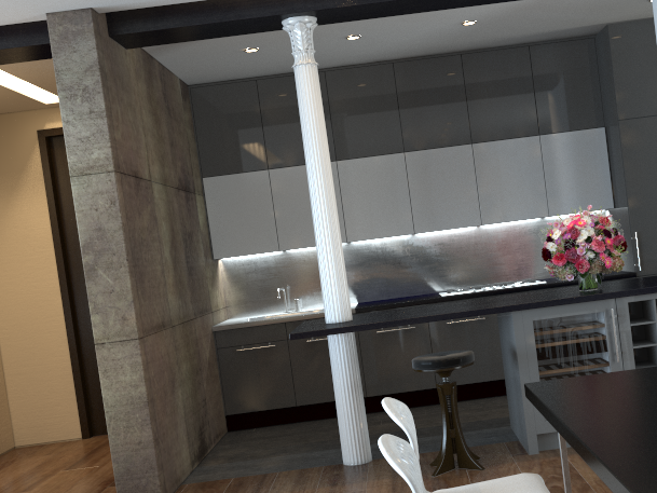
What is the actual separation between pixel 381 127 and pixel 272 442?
2910 millimetres

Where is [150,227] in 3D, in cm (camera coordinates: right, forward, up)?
(-118, 651, 12)

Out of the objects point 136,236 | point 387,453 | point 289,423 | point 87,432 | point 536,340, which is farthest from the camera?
point 87,432

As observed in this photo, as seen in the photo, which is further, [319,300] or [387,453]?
[319,300]

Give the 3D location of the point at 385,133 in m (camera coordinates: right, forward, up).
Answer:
(0.51, 8.44, 0.99)

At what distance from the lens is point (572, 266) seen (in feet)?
20.4

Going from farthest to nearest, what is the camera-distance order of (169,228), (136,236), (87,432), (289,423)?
(87,432) → (289,423) → (169,228) → (136,236)

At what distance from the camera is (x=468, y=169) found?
330 inches

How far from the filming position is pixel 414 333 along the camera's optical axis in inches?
315

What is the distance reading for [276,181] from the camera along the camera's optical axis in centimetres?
849

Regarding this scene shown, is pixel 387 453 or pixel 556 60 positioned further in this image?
pixel 556 60

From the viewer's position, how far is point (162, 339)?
639cm

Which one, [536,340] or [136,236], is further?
[136,236]

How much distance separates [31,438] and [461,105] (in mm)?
4899

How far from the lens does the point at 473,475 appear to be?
215 inches

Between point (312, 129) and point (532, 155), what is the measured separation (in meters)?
2.86

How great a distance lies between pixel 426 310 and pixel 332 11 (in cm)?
199

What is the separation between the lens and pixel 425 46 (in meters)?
8.06

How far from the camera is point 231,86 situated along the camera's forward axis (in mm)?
8520

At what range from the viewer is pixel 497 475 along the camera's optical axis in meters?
5.37

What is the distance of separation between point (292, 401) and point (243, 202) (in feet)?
5.93

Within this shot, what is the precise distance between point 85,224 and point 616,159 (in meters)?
4.55

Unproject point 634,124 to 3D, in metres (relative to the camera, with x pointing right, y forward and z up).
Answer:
(2.56, 7.88, 1.02)
